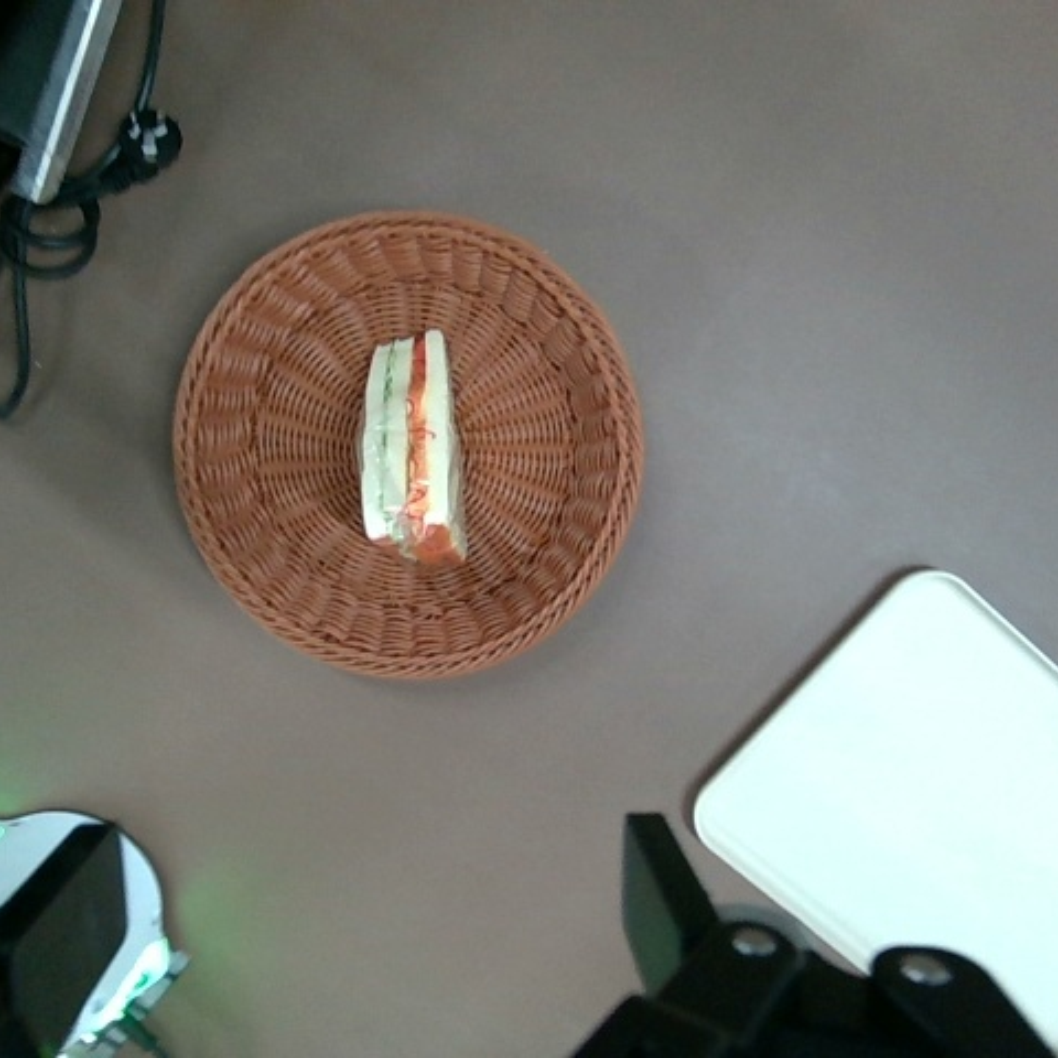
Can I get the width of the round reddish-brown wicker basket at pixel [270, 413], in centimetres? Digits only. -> 29.5
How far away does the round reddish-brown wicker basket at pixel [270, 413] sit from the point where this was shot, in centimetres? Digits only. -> 57.7
